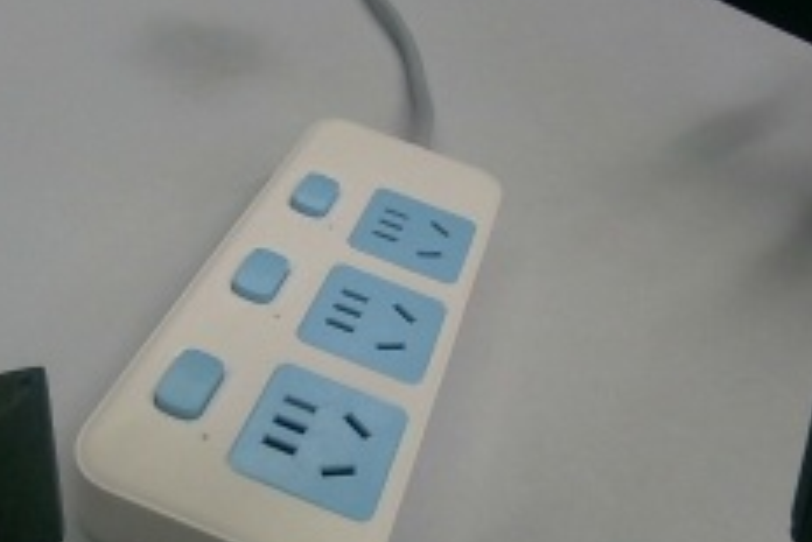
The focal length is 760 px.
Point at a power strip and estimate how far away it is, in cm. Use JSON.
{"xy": [299, 358], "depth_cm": 18.7}
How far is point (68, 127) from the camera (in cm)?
28.0
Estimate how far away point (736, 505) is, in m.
0.222
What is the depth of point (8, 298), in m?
0.217
